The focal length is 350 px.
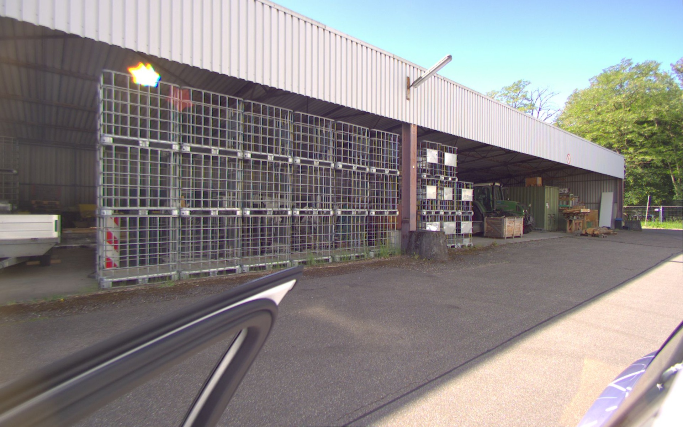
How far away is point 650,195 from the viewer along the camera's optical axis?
35.0 m

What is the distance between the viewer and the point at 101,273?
19.5 ft

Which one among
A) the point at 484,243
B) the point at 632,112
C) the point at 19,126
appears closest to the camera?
the point at 484,243

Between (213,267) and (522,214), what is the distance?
18248 millimetres

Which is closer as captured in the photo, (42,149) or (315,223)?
(315,223)

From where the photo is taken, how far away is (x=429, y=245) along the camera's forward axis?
9.86 m

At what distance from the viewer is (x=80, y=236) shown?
10.8 meters

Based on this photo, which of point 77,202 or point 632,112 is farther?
point 632,112

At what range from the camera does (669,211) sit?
35239 millimetres

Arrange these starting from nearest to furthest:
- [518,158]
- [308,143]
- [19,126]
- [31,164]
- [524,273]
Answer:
[524,273] < [308,143] < [19,126] < [31,164] < [518,158]

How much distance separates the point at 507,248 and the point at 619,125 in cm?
3657

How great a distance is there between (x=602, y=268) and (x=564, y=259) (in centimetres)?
127

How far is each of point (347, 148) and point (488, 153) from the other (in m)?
17.6

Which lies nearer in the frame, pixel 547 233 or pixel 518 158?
pixel 547 233

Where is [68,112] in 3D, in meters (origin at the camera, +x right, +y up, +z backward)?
(-9.88, 3.42, -12.99)

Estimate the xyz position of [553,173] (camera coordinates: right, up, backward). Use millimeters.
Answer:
(19458, 3121, -31761)

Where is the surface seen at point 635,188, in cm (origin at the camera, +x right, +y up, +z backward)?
(3027, 203, -3583)

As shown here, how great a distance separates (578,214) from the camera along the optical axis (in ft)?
71.8

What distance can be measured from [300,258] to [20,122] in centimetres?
1321

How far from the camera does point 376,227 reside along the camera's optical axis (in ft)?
36.5

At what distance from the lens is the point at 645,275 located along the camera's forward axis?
7830mm

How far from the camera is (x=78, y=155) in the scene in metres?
17.1

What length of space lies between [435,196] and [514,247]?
4217 mm
